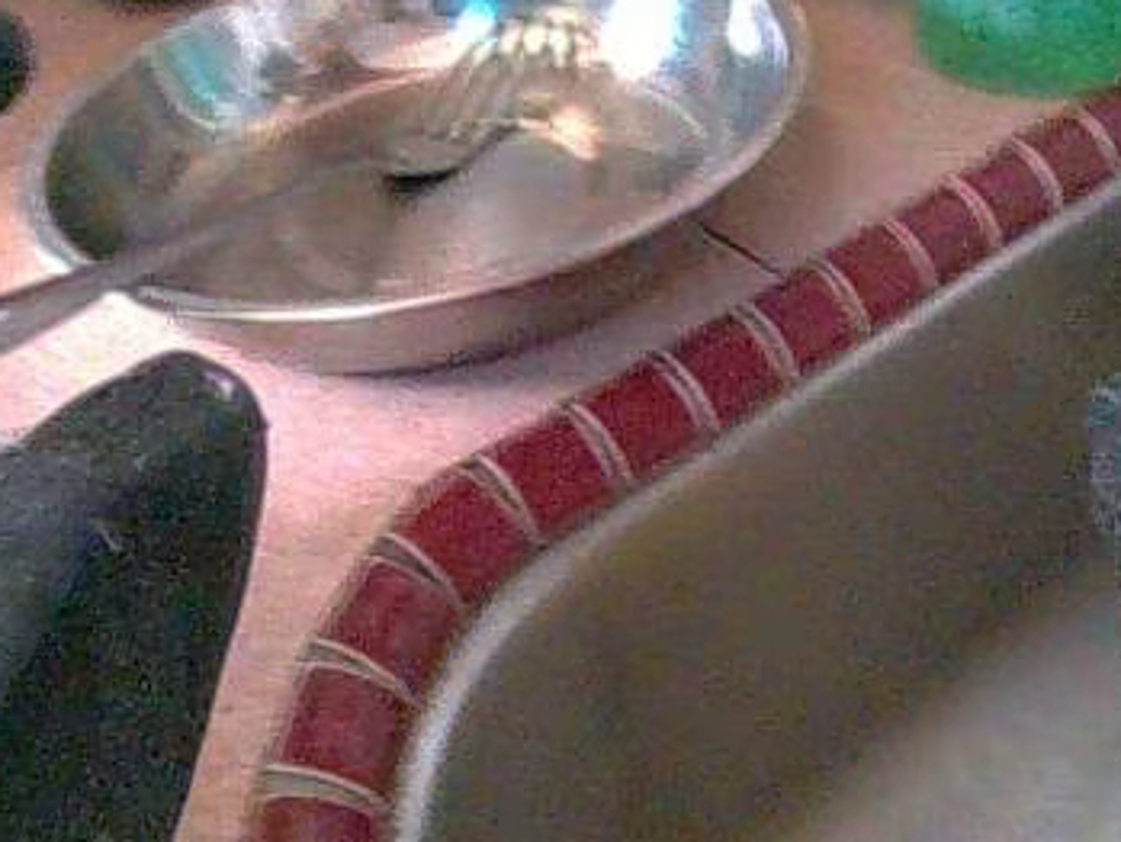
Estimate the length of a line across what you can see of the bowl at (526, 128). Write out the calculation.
Physical span ~ 15.0 cm
Endpoints: (47, 248), (804, 59)
Span in the image = sqrt((804 - 47)**2 + (248 - 59)**2) = 780 px
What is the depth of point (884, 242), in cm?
25.7
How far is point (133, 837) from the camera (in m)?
0.073
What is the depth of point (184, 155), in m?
0.298
